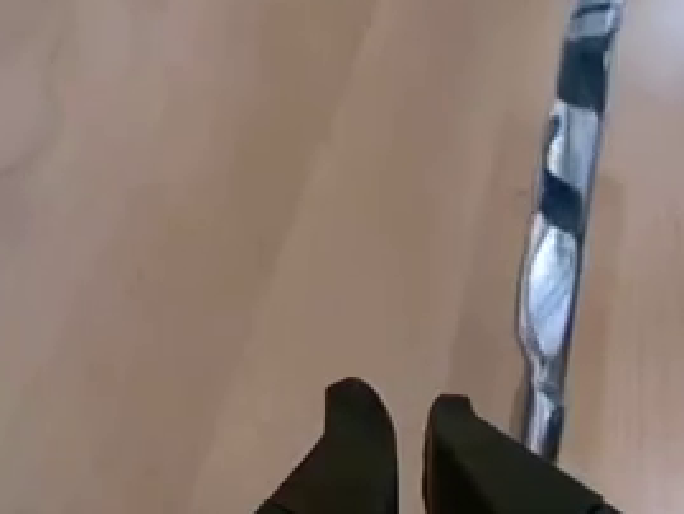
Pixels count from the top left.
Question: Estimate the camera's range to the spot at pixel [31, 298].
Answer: Looks like 0.143 meters.

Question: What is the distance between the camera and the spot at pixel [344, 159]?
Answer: 0.200 meters.

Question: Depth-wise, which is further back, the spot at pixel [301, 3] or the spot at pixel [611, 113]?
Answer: The spot at pixel [611, 113] is the more distant one.

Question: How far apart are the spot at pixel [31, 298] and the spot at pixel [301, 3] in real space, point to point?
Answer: It comes to 0.111 meters.

